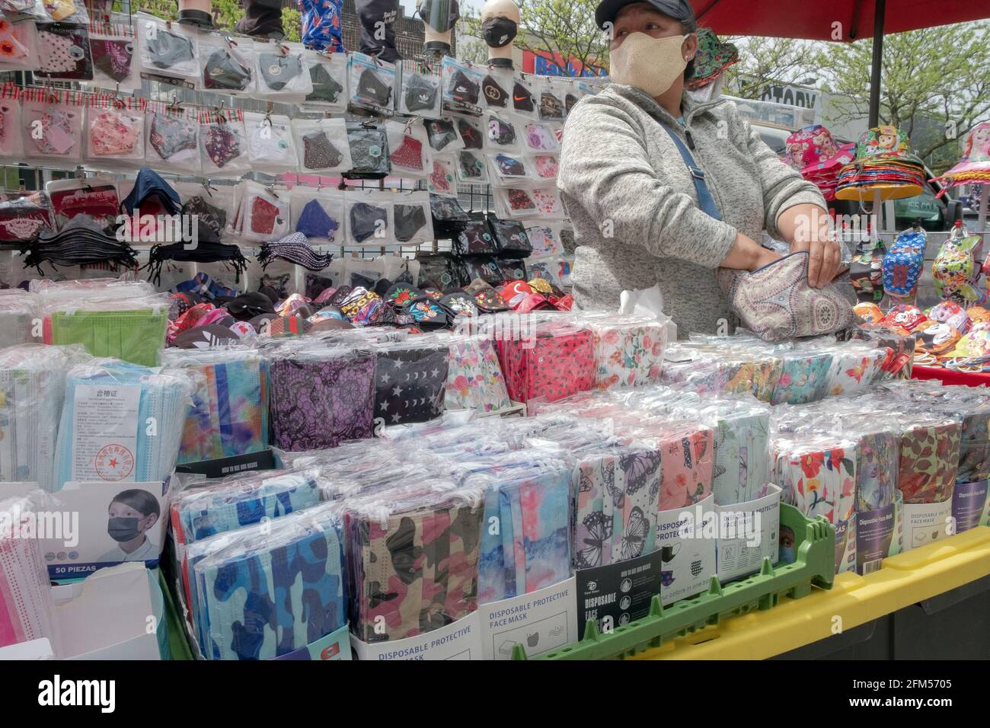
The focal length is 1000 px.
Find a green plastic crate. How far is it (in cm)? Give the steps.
Pixel: (716, 598)
Endpoints: (515, 658), (832, 547)
Span in pixels = √((832 - 515)² + (658 - 547)²) = 336 px
Physical span ≈ 42.5 cm
Distance from the camera = focal length · physical span / span in pixels = 1000 · 42.5 / 336 = 126.5 cm
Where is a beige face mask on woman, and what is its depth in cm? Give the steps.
Pixel: (647, 62)
Endpoints: (610, 66), (683, 58)
Span in pixels = √((683 - 610)² + (66 - 58)²) = 73 px
Physical span ≈ 14.2 cm
Distance from the camera = focal length · physical span / span in pixels = 1000 · 14.2 / 73 = 194.5 cm
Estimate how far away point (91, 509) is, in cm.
114.7
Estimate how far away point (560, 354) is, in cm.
156.1
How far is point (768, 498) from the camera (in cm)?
136.7
